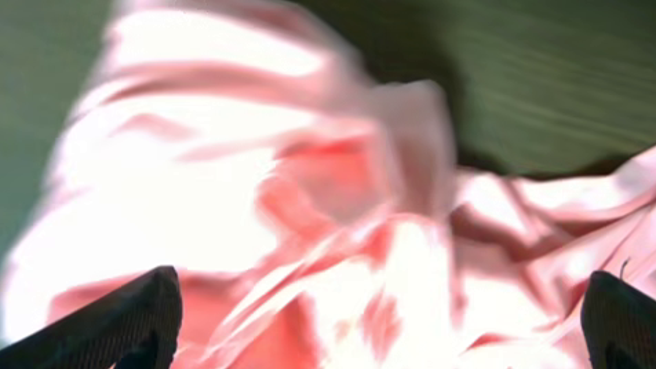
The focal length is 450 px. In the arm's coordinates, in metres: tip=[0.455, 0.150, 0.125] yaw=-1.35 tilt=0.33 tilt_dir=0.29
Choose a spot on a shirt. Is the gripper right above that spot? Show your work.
Shirt: at (357, 198)
Spot straight below the gripper: (387, 214)
Error right in the image ≈ -0.011 m
Error up in the image ≈ 0.005 m
Image right, in the arm's axes = (cos(yaw), sin(yaw)) = (cos(-1.35), sin(-1.35)) = (0.219, -0.976)
Image up, in the arm's axes = (-sin(yaw), cos(yaw)) = (0.976, 0.219)
Move = error right * image right + error up * image up = -0.011 * (0.219, -0.976) + 0.005 * (0.976, 0.219) = (0.002, 0.012) m
Goal = tip + move = (0.455, 0.150) + (0.002, 0.012) = (0.457, 0.162) m
Length of the move = sqrt(0.002^2 + 0.012^2) = 0.012 m
Lined up (within 0.02 m)? 0.012 < 0.02, so yes
